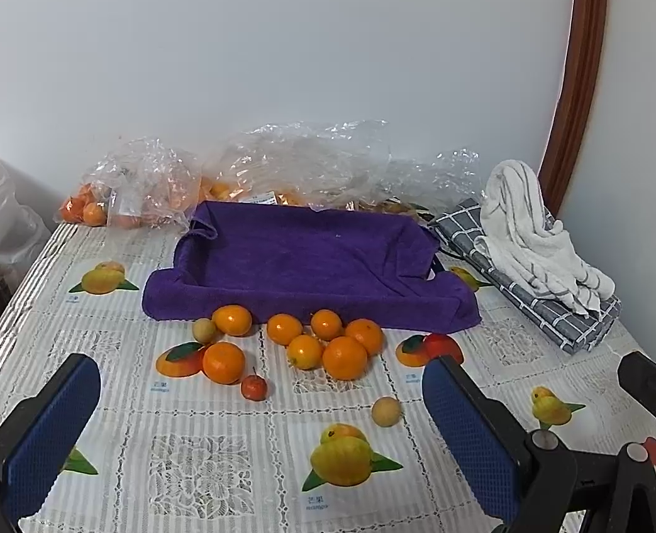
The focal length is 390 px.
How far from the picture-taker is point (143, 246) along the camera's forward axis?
0.487 metres

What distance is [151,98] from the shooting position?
53.7 centimetres

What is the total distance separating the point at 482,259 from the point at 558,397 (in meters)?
0.240

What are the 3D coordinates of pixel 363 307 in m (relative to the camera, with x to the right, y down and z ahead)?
(0.039, 0.045, 0.423)

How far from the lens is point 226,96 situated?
0.563 m

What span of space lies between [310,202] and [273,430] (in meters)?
0.365

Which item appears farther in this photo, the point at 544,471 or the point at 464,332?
the point at 464,332

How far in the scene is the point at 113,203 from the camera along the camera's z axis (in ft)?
1.612

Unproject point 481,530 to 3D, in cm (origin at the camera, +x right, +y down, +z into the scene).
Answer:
(13.6, 21.5, 24.6)

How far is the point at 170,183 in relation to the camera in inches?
20.62

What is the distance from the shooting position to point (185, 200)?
20.69 inches

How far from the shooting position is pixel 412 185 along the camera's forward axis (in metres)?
0.592

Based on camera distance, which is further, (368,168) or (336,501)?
(368,168)

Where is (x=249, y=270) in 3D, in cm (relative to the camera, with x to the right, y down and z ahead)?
(-9.8, 0.5, 47.8)

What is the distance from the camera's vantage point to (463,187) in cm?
61.7

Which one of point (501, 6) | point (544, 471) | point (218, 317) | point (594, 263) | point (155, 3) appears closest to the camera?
point (544, 471)

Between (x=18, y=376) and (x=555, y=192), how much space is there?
3.230 feet

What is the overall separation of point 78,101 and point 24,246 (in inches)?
10.63

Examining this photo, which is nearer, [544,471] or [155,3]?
[544,471]

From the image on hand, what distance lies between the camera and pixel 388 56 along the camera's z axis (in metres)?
0.575

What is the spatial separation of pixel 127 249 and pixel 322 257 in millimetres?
268

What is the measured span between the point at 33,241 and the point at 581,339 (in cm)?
86.4

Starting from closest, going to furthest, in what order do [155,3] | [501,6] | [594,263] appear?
[155,3] < [501,6] < [594,263]
